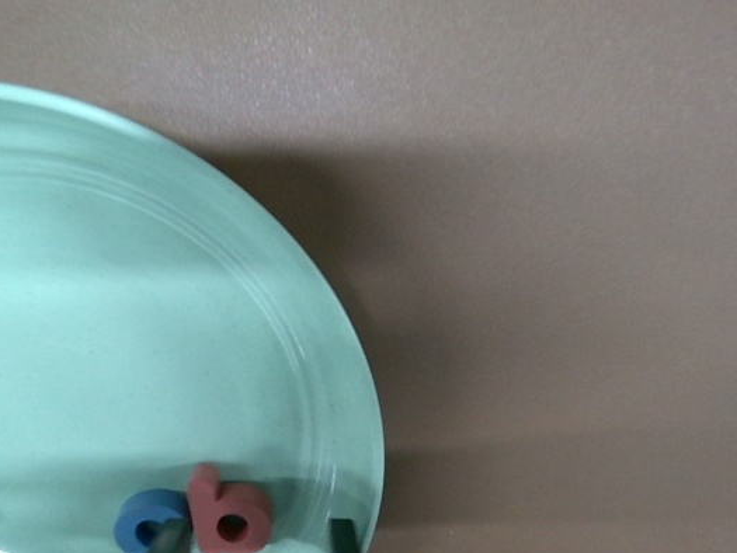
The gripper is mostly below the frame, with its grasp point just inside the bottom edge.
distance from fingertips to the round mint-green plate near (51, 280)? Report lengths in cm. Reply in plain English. That's about 9.9 centimeters.
